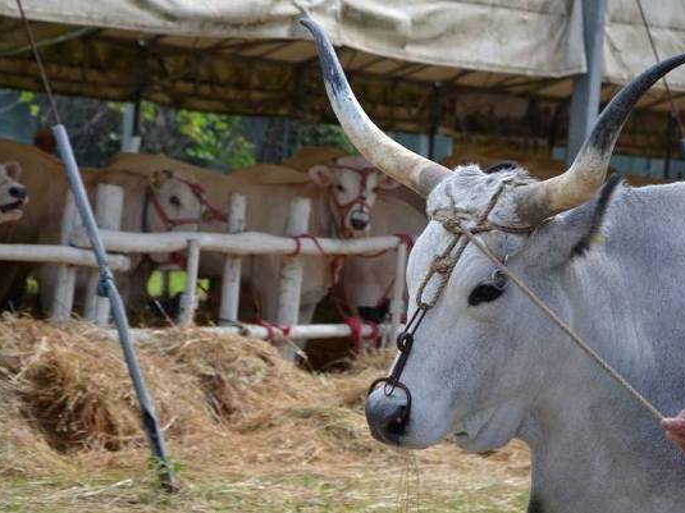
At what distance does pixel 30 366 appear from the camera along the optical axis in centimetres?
1164

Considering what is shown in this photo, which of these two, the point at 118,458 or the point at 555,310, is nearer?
the point at 555,310

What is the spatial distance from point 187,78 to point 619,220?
634 inches

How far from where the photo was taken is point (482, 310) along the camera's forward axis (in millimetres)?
5860

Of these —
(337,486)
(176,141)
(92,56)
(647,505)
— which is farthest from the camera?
(176,141)

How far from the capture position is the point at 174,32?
40.0 ft

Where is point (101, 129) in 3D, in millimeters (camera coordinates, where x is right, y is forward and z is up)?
(-4511, 41074, 2375)

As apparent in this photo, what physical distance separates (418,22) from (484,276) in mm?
8082

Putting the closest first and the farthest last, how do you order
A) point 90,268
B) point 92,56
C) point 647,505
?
point 647,505
point 90,268
point 92,56

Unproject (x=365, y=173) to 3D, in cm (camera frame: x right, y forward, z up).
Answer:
(20, 1859, 71)

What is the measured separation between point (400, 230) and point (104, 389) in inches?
313

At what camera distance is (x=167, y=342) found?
13433mm

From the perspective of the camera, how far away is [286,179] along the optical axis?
18857 millimetres

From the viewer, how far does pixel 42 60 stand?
2059 cm

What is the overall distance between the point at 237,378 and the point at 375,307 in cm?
483

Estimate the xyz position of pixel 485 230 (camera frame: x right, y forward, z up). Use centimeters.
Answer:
(39, 591, 7)

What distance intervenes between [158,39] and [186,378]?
6.79 m

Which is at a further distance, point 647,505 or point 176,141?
point 176,141

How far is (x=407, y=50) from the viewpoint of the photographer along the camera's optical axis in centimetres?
1386

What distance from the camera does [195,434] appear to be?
12.2m

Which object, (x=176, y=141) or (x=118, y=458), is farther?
(x=176, y=141)

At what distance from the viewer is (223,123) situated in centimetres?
3811

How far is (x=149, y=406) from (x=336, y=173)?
847cm
